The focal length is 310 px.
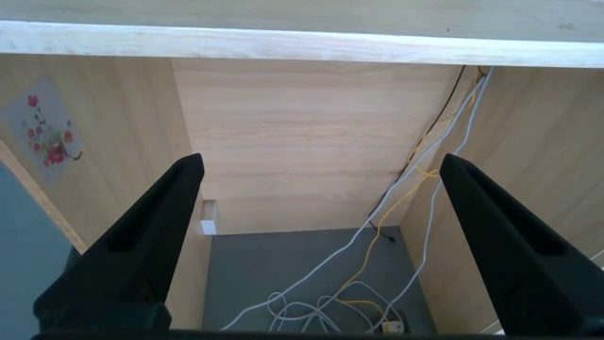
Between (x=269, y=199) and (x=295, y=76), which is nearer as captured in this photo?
(x=295, y=76)

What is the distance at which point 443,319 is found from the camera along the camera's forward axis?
953mm

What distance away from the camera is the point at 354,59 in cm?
20.5

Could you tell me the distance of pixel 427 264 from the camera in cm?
100.9

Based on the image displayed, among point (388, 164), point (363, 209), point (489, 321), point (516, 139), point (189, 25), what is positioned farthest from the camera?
point (363, 209)

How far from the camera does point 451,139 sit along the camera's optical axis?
85.3cm

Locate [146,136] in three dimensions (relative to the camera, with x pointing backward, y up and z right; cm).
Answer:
(-50.9, 7.6, -24.6)

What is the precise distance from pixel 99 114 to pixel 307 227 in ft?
2.781

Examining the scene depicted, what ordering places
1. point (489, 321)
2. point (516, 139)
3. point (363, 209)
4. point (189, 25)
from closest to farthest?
1. point (189, 25)
2. point (516, 139)
3. point (489, 321)
4. point (363, 209)

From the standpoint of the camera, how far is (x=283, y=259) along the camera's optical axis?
1074mm

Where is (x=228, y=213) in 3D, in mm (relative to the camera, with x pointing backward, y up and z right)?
(-1031, -102, -227)

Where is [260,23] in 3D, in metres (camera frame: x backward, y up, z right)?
(-0.192, 0.099, -0.023)

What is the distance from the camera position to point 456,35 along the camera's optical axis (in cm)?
20.1

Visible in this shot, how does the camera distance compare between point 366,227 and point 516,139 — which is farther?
point 366,227

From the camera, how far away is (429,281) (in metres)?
1.009

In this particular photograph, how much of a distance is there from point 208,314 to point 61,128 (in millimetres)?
782

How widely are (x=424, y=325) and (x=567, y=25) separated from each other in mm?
977

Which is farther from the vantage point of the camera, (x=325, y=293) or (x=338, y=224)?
(x=338, y=224)

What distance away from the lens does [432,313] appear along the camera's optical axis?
39.45 inches

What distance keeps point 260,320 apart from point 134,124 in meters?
0.715

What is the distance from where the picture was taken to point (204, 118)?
0.742 metres

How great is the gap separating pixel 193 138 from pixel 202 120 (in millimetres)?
59

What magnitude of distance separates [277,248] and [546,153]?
79.5 centimetres
